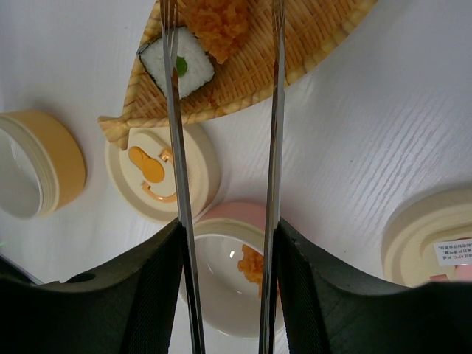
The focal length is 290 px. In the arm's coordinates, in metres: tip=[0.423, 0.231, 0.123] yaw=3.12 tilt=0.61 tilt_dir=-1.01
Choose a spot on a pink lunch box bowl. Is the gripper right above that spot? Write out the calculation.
Pink lunch box bowl: at (220, 294)
Spot straight below the gripper: (274, 161)
Error right in the picture ≈ -0.040 m
Error up in the picture ≈ -0.136 m
Picture right, in the arm's axes = (cos(yaw), sin(yaw)) = (cos(3.12), sin(3.12)) = (-1.000, 0.022)
Picture up, in the arm's axes = (-sin(yaw), cos(yaw)) = (-0.022, -1.000)
Move = error right × picture right + error up × picture up = -0.040 × (-1.000, 0.022) + (-0.136) × (-0.022, -1.000) = (0.043, 0.135) m
Target = tip + move = (0.423, 0.231) + (0.043, 0.135) = (0.466, 0.366) m
Length of the move = √(0.043² + 0.135²) = 0.142 m
Lined up (within 0.02 m)? 0.142 ≥ 0.02, so no
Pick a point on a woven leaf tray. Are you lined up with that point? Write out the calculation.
Woven leaf tray: at (310, 37)
Spot straight below the gripper: (274, 161)
Error right in the picture ≈ 0.023 m
Error up in the picture ≈ 0.091 m
Picture right, in the arm's axes = (cos(yaw), sin(yaw)) = (cos(3.12), sin(3.12)) = (-1.000, 0.022)
Picture up, in the arm's axes = (-sin(yaw), cos(yaw)) = (-0.022, -1.000)
Move = error right × picture right + error up × picture up = 0.023 × (-1.000, 0.022) + 0.091 × (-0.022, -1.000) = (-0.025, -0.090) m
Target = tip + move = (0.423, 0.231) + (-0.025, -0.090) = (0.398, 0.141) m
Length of the move = √((-0.025)² + (-0.090)²) = 0.093 m
Lined up (within 0.02 m)? 0.093 ≥ 0.02, so no
